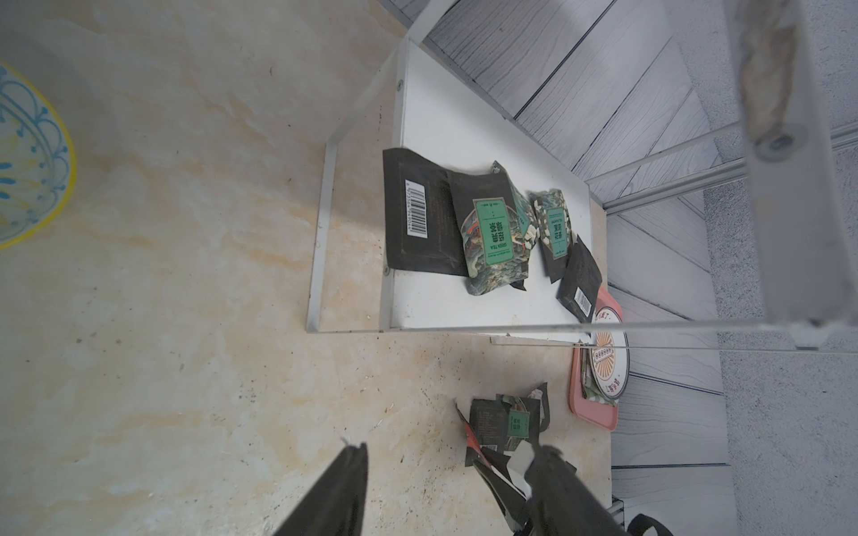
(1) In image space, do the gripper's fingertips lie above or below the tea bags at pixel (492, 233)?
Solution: In the camera image, the gripper's fingertips are below the tea bags at pixel (492, 233).
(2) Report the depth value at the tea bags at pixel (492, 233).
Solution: Roughly 0.240 metres.
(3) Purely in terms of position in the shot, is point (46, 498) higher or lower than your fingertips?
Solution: In the shot, point (46, 498) appears lower than the fingertips.
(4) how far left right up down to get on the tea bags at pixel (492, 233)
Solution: Move 0.043 metres right and 0.013 metres up to align with the tea bags at pixel (492, 233).
